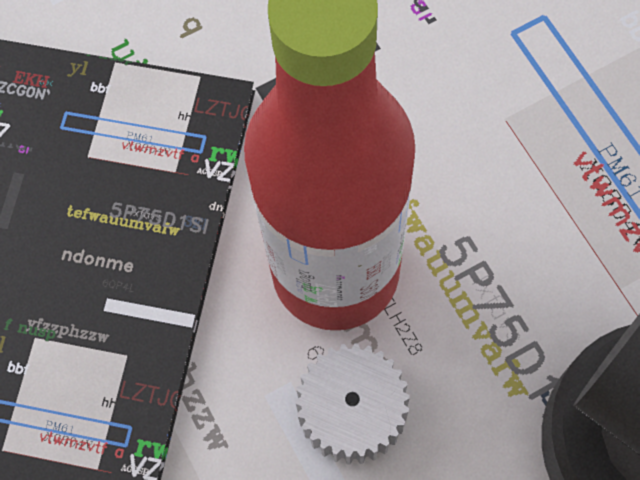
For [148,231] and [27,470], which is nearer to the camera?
[27,470]

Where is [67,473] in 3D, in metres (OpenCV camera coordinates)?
(-0.109, 0.101, 0.481)

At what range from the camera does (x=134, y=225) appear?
51.8cm

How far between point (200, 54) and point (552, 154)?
0.181 meters

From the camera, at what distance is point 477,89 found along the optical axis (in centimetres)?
54.7

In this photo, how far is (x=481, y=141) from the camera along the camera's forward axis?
538 mm

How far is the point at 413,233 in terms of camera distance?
20.59 inches

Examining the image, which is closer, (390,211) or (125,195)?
(390,211)

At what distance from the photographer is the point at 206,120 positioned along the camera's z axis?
534mm

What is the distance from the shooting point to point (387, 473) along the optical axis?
48.7 centimetres

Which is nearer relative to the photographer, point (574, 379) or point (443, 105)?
point (574, 379)

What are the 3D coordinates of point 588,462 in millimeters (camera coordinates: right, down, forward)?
(109, 90, 451)

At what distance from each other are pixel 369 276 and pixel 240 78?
157mm

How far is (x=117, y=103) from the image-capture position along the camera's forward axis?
53.9cm

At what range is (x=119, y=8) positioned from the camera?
1.863 feet

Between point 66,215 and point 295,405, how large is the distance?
0.139m

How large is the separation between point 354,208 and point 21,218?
0.212 meters
